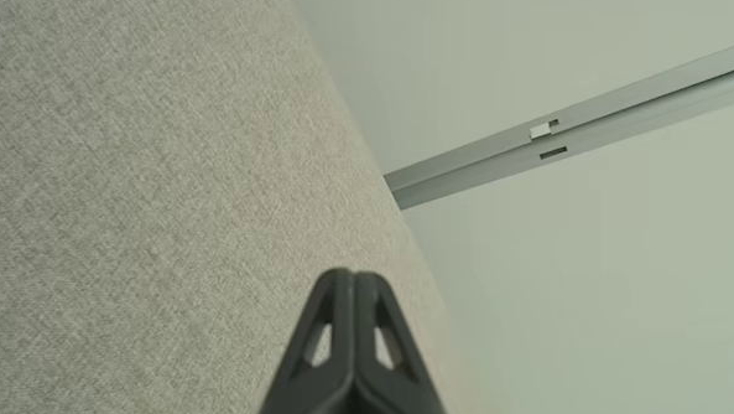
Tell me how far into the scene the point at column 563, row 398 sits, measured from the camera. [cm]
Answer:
About 98.5 cm
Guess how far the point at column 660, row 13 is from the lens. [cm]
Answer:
About 65.2 cm
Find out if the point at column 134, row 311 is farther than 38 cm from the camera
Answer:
No
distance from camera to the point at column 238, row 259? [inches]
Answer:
About 9.5 in
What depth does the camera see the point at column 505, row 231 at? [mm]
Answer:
About 840 mm
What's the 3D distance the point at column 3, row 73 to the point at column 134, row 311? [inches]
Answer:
About 3.1 in
